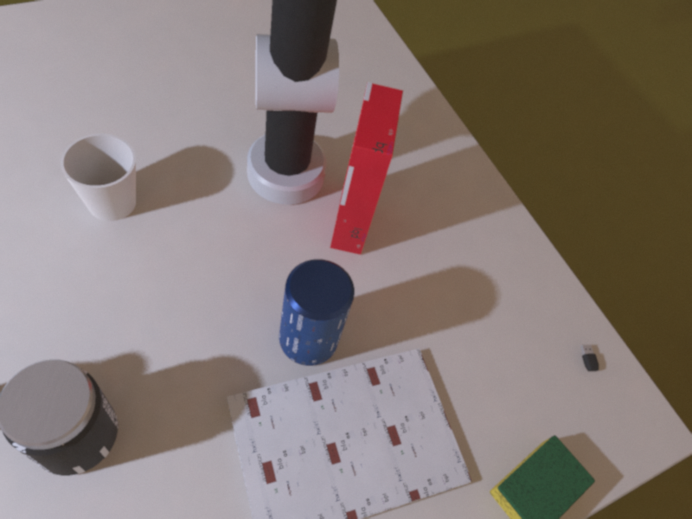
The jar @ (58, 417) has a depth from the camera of 46.7 cm.
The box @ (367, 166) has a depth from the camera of 58.0 cm.
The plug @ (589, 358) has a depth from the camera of 67.8 cm.
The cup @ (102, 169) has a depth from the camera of 69.0 cm.
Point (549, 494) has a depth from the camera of 57.0 cm.
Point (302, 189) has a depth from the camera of 71.7 cm.
